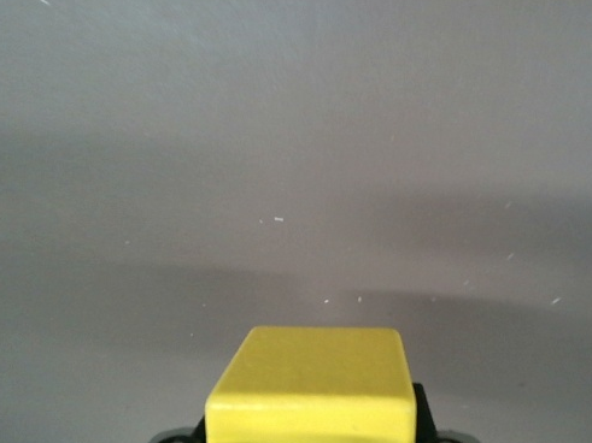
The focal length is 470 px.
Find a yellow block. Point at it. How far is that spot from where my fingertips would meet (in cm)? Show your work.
Where the fingertips would meet: at (326, 408), depth ≈ 16.4 cm
Yellow block: at (310, 411), depth ≈ 11.7 cm
Forward = object depth − fingertip depth = 11.7 − 16.4 = -4.7 cm
Right of the fingertips ≈ -0.1 cm
Down from the fingertips ≈ -1.7 cm
Straight-line distance = √(forward² + right² + down²) = √((-4.7)² + (-0.1)² + (-1.7)²) = 5.0 cm
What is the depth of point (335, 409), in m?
0.116
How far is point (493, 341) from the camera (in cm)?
25.3
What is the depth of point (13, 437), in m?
0.288
